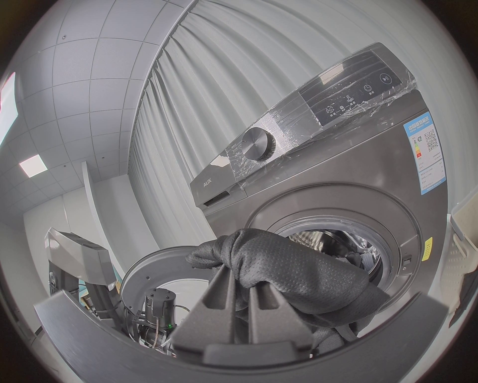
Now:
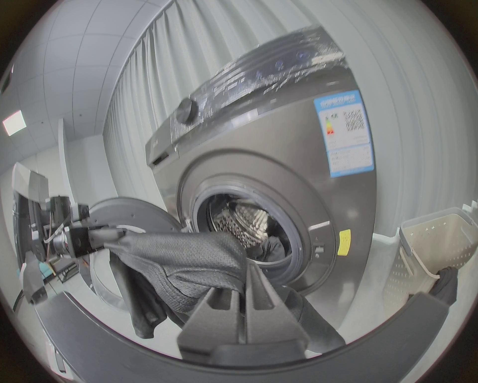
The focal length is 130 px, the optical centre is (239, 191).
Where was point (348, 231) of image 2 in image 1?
[430, 239]
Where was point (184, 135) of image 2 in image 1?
[255, 171]
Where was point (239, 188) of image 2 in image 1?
[332, 221]
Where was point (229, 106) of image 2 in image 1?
[321, 134]
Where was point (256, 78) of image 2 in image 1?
[349, 104]
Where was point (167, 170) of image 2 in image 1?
[228, 211]
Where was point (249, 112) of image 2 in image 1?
[345, 141]
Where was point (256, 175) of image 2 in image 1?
[352, 205]
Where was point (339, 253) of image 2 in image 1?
[423, 259]
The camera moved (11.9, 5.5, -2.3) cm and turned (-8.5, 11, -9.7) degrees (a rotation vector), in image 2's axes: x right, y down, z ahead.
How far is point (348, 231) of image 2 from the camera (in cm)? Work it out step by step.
In image 1: (430, 239)
Lens distortion: too large to triangulate
Estimated depth ≈ 17.2 cm
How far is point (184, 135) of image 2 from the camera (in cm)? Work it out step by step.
In image 1: (255, 171)
Lens distortion: too large to triangulate
Estimated depth ≈ 26.8 cm
